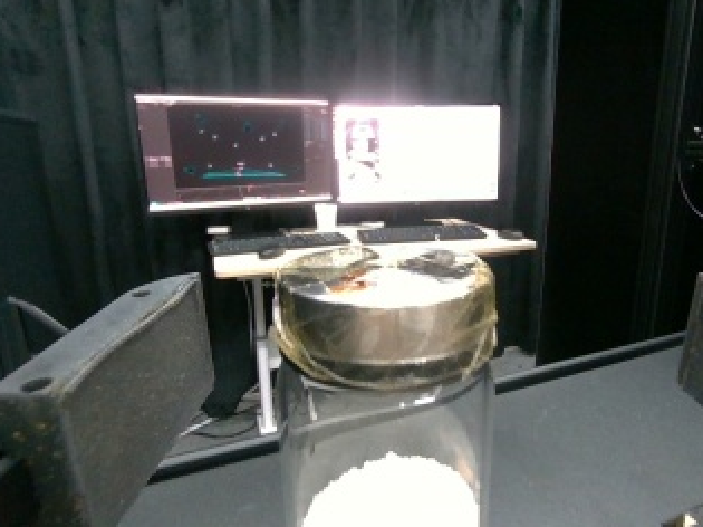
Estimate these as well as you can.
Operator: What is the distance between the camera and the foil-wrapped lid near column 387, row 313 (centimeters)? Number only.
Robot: 9.7
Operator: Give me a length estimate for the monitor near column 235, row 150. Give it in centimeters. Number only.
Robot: 64.3
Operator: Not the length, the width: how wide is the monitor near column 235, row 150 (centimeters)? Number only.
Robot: 36.9
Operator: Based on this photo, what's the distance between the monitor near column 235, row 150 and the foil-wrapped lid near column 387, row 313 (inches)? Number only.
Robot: 68.9
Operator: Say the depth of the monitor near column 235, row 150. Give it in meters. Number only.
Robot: 1.704
